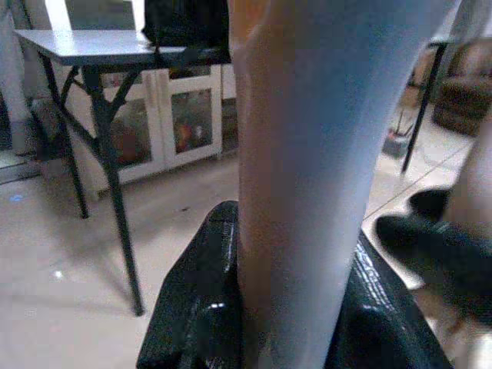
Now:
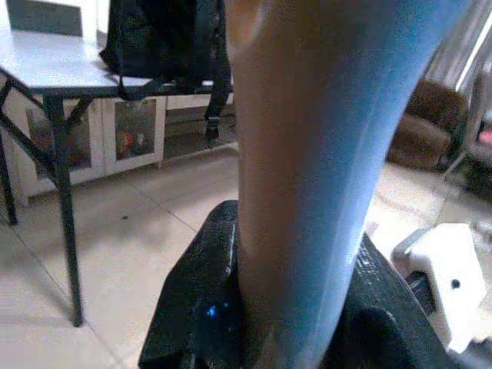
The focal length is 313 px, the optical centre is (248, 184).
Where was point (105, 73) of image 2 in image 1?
[146, 46]
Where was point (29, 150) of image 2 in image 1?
[83, 137]
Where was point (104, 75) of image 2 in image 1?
[144, 47]
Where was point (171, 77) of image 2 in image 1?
[212, 42]
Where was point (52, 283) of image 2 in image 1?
[116, 272]
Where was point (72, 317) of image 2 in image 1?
[132, 305]
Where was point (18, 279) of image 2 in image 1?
[86, 268]
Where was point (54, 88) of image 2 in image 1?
[88, 58]
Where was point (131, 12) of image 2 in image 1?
out of view
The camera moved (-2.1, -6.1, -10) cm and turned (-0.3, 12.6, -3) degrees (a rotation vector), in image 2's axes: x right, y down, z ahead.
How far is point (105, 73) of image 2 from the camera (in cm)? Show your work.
Match in image 1: (146, 46)
Lens distortion: small
Without the rotation = (146, 46) rotated by (0.3, -12.6, 3) degrees = (71, 22)
Shift in y = 22 − 73 = -51 px
Pixels from centre = 22 − 184 = -162 px
Depth = (focal length × move down − pixels from centre × move ahead) / shift = (313 × (-6.1) − (-162) × (-10)) / (-51) = (-1909.3 − 1620) / (-51) = -3529.3 / (-51) = 69.2 cm
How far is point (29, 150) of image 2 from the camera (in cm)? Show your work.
Match in image 1: (83, 137)
Lens distortion: small
Without the rotation = (83, 137) rotated by (0.3, -12.6, 3) degrees = (-15, 116)
Shift in x = -15 − 29 = -44 px
Pixels from centre = -15 − 248 = -263 px
Depth = (focal length × move right − pixels from centre × move ahead) / shift = (313 × (-2.1) − (-263) × (-10)) / (-44) = (-657.3 − 2630) / (-44) = -3287.3 / (-44) = 74.7 cm
